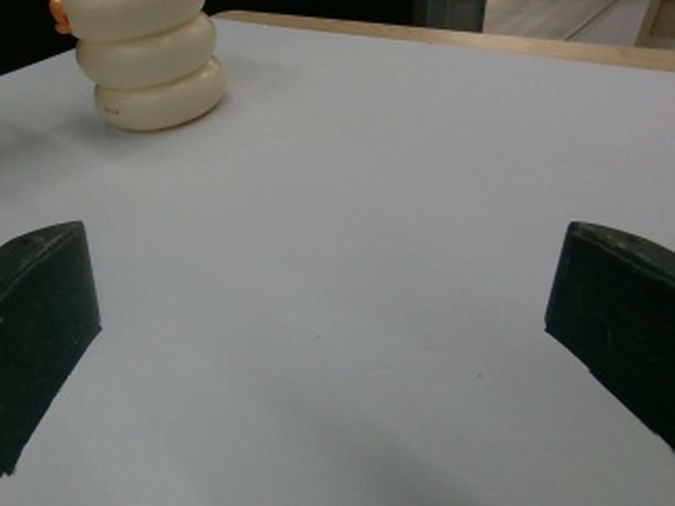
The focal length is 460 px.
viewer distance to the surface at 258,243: 22.5 centimetres
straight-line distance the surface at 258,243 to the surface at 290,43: 31.7 centimetres
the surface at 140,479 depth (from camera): 14.0 centimetres
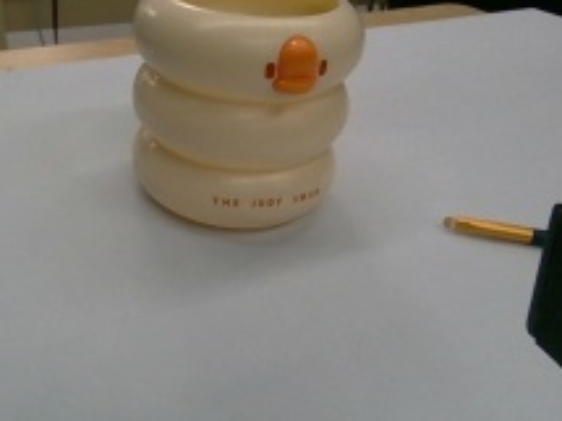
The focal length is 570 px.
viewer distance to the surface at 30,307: 20.9 centimetres
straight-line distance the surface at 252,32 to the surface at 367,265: 11.5 centimetres
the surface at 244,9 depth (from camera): 29.2 centimetres
